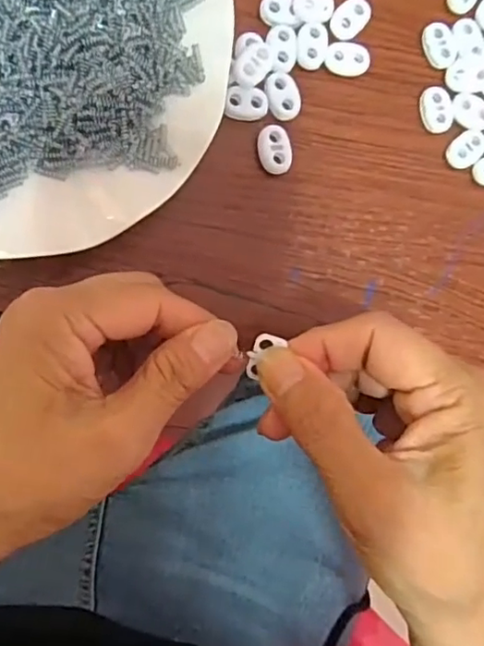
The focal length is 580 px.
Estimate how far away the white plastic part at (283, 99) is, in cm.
27.9
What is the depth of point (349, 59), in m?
0.284
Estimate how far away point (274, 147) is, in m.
0.276
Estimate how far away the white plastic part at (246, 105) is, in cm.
27.4
